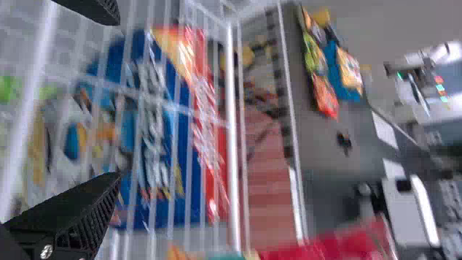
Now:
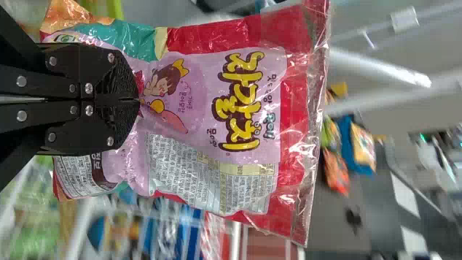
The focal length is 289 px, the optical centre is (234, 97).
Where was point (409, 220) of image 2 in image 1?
[389, 152]
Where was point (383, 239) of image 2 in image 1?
[367, 171]
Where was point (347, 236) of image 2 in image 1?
[339, 156]
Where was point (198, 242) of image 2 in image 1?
[190, 135]
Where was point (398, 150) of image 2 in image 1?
[378, 88]
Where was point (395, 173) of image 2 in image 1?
[375, 111]
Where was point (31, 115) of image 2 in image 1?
on the gripper
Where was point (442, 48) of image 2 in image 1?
out of view
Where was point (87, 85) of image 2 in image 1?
out of view
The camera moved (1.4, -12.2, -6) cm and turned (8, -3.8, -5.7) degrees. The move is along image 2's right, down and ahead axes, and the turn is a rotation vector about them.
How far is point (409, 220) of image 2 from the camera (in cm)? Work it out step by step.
Match in image 1: (389, 152)
Lens distortion: small
Corrected for the turn = (389, 152) rotated by (-8, 3.8, 5.7) degrees = (413, 216)
Disparity in x = 413 − 409 = 4 px, too small to triangulate
Depth ≈ 528.0 cm
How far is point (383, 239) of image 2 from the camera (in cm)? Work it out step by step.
Match in image 1: (367, 171)
Lens distortion: small
Corrected for the turn = (367, 171) rotated by (-8, 3.8, 5.7) degrees = (388, 235)
Disparity in x = 388 − 383 = 5 px, too small to triangulate
Depth ≈ 400.5 cm
